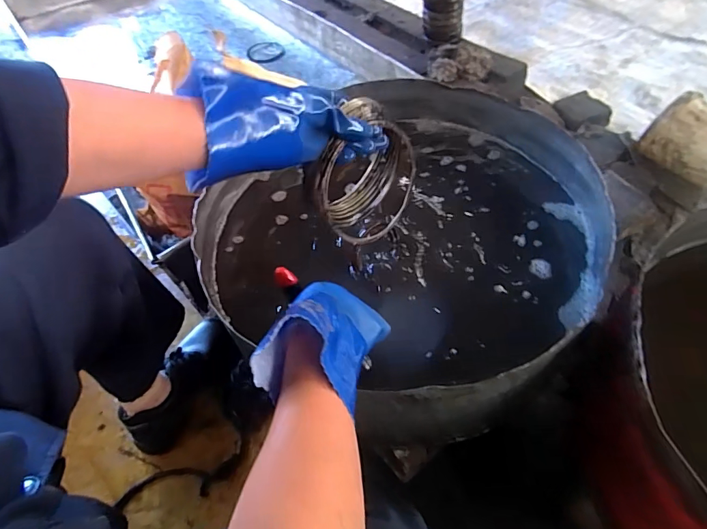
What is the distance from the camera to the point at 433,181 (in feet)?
2.351

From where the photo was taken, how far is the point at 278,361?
0.365m

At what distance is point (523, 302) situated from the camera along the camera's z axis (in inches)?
22.64

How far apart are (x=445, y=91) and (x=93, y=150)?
0.601 meters

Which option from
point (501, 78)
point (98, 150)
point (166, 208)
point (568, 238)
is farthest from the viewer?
point (501, 78)

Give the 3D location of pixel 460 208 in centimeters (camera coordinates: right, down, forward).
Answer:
(16.7, -8.8, 67.7)

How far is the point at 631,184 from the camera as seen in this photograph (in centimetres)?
96.1

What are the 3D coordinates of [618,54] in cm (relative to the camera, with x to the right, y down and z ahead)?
(84.0, -66.5, 137.4)

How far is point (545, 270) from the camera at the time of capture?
598 millimetres

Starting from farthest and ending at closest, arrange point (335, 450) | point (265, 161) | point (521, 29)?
point (521, 29)
point (265, 161)
point (335, 450)

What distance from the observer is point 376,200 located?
24.96 inches

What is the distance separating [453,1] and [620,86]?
1.839 ft

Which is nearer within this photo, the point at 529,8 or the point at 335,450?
the point at 335,450

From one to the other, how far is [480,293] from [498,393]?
153 mm

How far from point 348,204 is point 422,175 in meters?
0.166

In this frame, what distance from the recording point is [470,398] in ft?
1.497

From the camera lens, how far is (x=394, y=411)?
1.528 feet

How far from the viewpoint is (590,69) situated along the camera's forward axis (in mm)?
1323

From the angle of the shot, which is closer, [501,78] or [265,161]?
[265,161]

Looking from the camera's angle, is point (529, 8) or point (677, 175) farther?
point (529, 8)

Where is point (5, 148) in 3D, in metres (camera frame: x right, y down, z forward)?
(-0.218, -0.073, 0.271)

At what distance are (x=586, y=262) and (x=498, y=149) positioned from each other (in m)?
0.257

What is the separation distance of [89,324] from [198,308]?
16.85 inches
